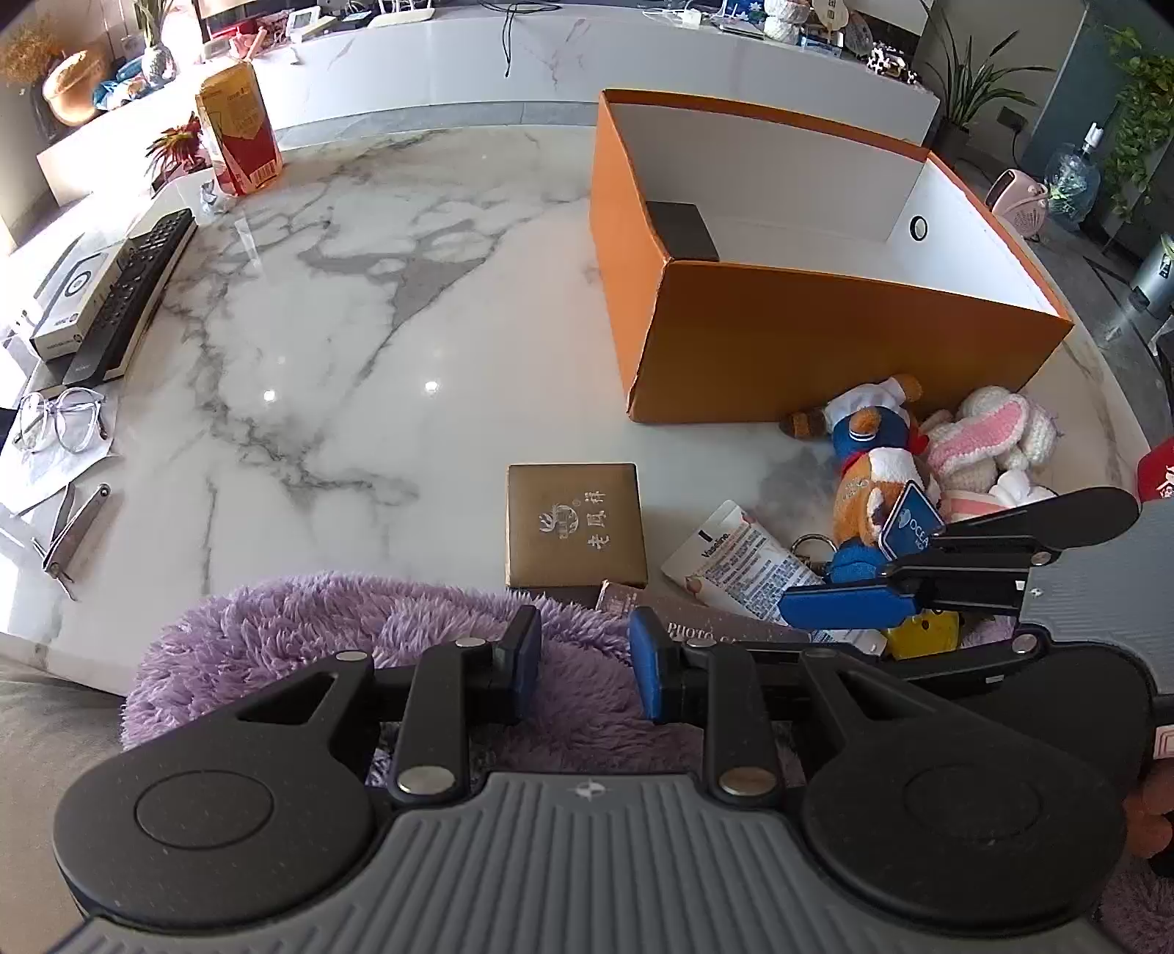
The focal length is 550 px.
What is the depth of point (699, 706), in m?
0.098
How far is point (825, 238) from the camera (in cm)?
43.0
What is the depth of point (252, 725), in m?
0.063
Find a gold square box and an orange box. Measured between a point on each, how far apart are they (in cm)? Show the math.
Gold square box: at (575, 525), depth ≈ 23.3 cm
Orange box: at (829, 345), depth ≈ 26.1 cm
Gap across the image ≈ 16.0 cm
Depth gap = 26.1 − 23.3 = 2.8 cm
Distance = √(gap across the image² + depth gap²) = √(16.0² + 2.8²) = 16.2 cm
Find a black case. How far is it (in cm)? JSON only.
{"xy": [682, 227], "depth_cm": 35.7}
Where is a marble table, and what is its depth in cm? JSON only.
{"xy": [352, 308], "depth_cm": 35.0}
